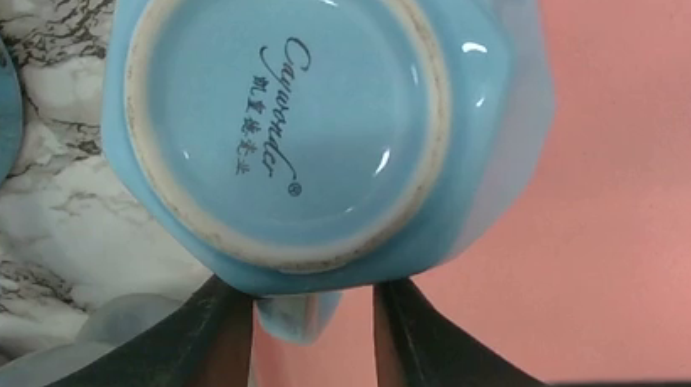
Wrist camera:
Sideways adjustment for the pink tray at (690, 236)? Tell me briefly.

From here, 0.109 m to the right.

Estimate how much forward motion is left before the fingertips come level with the pink tray at (690, 236). Tell me briefly.

About 0.032 m along the axis.

